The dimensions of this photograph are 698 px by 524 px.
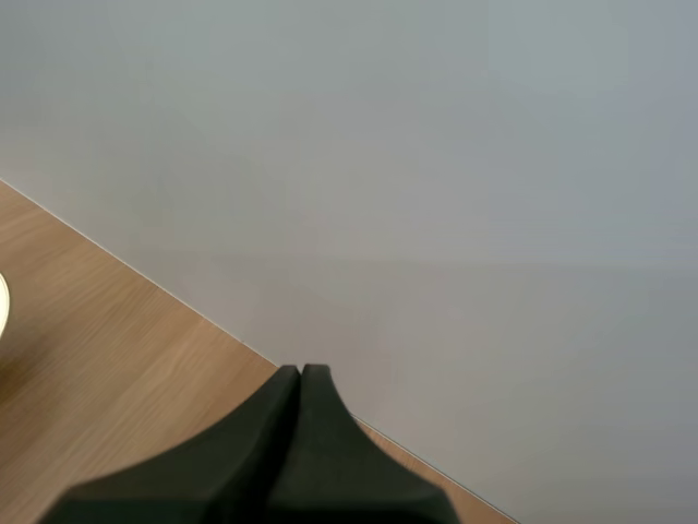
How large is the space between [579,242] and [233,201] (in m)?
0.289

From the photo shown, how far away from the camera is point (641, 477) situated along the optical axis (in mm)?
386

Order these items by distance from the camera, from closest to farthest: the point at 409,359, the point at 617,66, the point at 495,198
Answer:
the point at 617,66 < the point at 495,198 < the point at 409,359

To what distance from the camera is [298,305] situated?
45.3 centimetres

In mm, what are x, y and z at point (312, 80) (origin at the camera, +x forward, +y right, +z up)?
(284, -26, 126)

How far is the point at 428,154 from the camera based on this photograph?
28.1 cm

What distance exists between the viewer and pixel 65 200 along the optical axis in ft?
1.769

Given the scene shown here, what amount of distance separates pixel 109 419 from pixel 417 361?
1.088 ft

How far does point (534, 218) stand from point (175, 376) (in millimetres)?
429

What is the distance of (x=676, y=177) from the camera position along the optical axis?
22.8 centimetres

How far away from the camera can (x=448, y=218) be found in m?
0.306

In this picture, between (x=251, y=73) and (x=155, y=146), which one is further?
(x=155, y=146)

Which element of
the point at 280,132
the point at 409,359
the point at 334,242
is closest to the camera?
the point at 280,132

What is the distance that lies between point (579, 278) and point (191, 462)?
0.292 m

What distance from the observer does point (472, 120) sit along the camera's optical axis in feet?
0.838

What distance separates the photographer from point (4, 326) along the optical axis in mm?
463

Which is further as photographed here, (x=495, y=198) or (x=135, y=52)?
(x=135, y=52)

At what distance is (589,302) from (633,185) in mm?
94

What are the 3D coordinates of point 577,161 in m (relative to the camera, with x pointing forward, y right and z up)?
(0.245, 0.132, 0.061)

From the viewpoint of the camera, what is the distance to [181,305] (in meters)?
0.561

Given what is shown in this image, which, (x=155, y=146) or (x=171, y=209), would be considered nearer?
(x=155, y=146)

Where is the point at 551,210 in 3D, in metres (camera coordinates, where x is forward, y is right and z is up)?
(0.269, 0.128, 0.036)

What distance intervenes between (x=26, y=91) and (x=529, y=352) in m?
0.552
